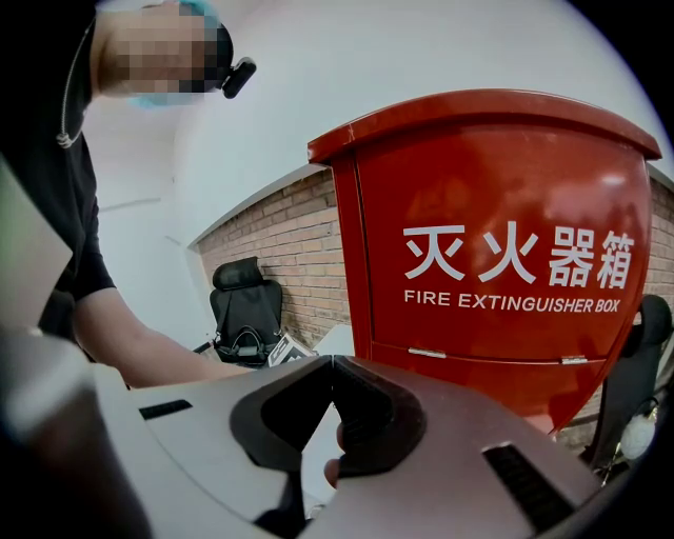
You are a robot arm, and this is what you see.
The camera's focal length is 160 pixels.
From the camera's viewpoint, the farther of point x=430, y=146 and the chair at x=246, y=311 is the chair at x=246, y=311.
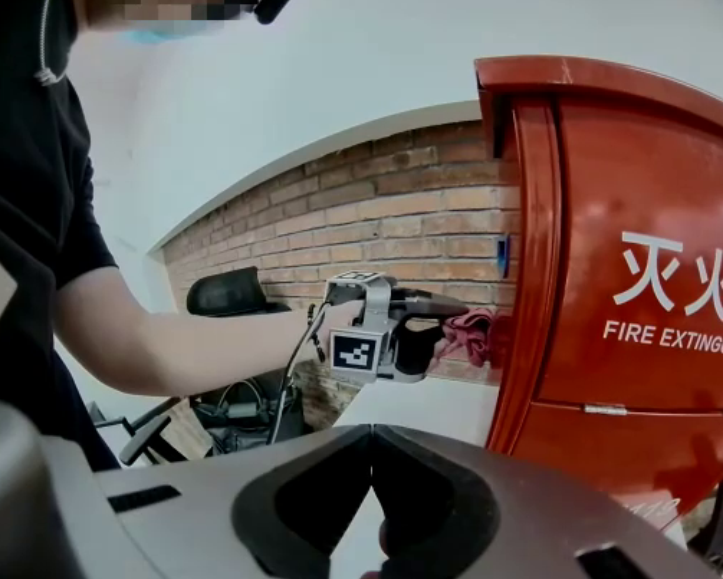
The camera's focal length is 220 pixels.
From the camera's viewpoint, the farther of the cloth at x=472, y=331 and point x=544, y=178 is the cloth at x=472, y=331.
